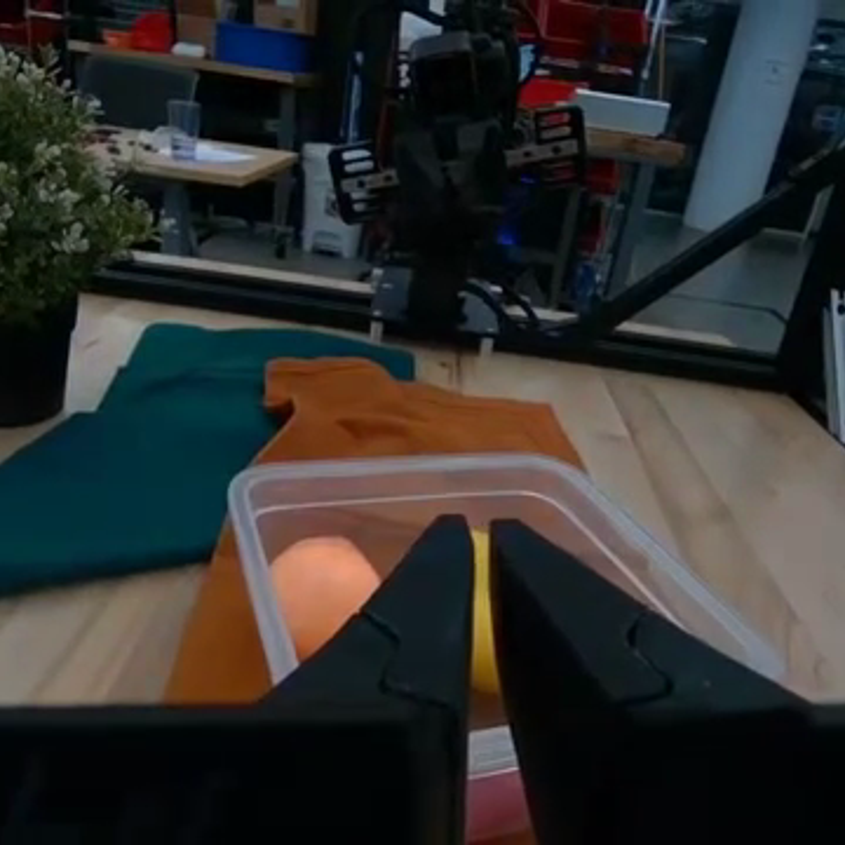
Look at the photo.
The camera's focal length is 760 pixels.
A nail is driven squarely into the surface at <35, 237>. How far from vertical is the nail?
approximately 90 degrees

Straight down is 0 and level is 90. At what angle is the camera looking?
approximately 65 degrees

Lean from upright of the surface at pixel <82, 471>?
approximately 88 degrees

